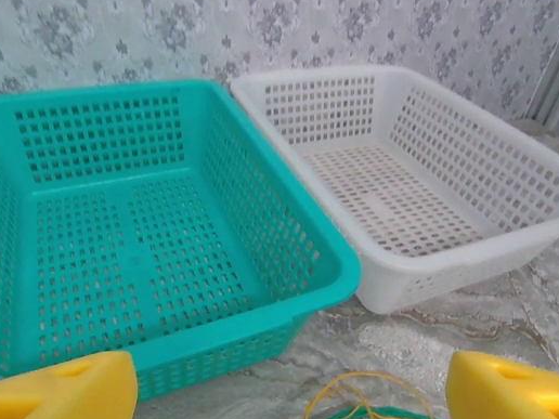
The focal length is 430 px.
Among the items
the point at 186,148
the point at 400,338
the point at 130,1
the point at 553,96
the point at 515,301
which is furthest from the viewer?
the point at 553,96

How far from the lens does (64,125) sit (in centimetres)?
45.5

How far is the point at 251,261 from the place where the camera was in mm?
400

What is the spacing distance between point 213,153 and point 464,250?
0.956 ft

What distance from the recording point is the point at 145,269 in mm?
393

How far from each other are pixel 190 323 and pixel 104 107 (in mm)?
263

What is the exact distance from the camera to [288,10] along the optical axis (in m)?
0.500

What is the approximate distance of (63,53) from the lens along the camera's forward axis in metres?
0.434

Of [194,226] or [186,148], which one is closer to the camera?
[194,226]

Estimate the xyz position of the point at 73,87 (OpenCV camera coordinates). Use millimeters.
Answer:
(-221, -131, 456)

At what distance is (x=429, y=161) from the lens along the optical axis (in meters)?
0.546

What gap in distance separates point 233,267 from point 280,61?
277 mm

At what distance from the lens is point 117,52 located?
0.454 meters

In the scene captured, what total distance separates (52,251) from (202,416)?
0.720 ft

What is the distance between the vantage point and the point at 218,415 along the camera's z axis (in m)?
0.295

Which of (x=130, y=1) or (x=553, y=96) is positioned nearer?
(x=130, y=1)

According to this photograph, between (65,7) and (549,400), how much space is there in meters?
0.482

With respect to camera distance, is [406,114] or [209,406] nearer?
[209,406]

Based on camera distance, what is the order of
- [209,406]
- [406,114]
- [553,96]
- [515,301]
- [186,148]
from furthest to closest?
[553,96] → [406,114] → [186,148] → [515,301] → [209,406]

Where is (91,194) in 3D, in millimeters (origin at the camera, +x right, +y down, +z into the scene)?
(-210, -17, 476)

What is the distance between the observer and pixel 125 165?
0.499 metres

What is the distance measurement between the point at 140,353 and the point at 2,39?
0.362 meters

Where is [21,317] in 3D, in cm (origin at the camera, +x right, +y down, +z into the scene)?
(-20.8, 8.7, 34.0)
